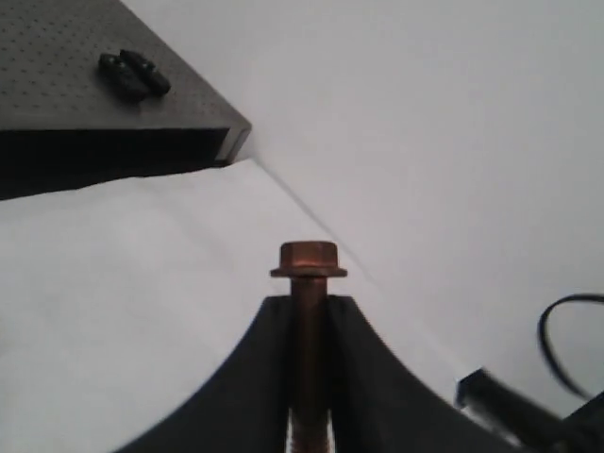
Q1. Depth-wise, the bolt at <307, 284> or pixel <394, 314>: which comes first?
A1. the bolt at <307, 284>

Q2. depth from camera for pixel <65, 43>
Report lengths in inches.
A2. 23.2 in

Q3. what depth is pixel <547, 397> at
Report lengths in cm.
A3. 62.8 cm

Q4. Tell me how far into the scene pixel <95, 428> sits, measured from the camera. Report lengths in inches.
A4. 13.4 in

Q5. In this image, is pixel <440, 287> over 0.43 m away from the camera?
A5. yes

